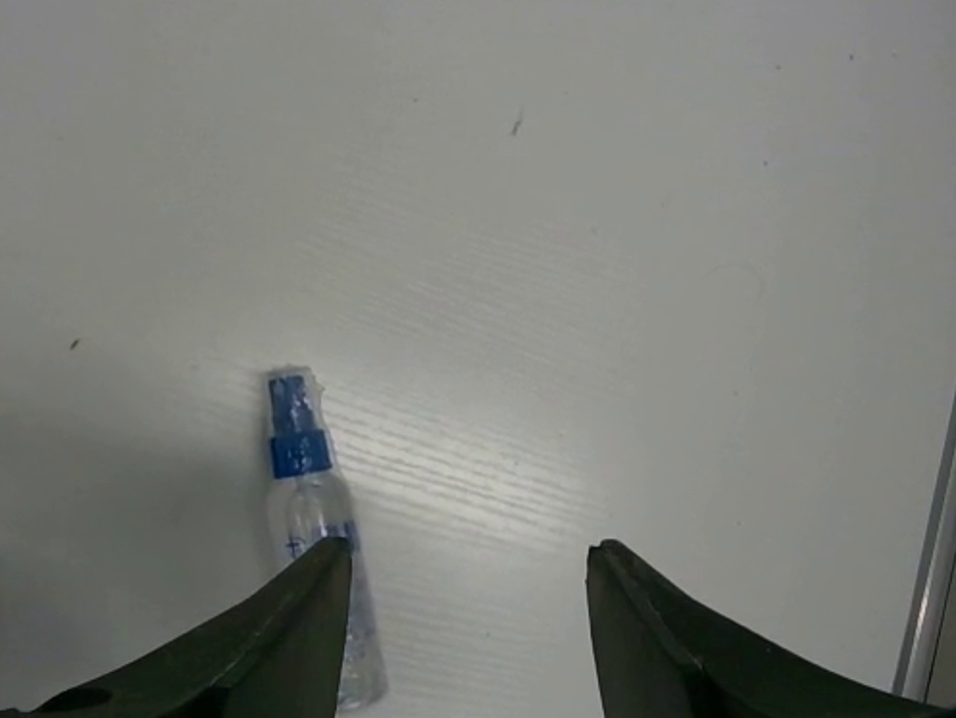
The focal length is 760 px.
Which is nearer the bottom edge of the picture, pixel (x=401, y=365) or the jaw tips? The jaw tips
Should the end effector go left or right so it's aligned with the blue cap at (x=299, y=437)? Left
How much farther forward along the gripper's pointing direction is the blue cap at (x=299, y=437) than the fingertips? Approximately 10.6 cm
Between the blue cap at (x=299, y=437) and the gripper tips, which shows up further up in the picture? The blue cap at (x=299, y=437)
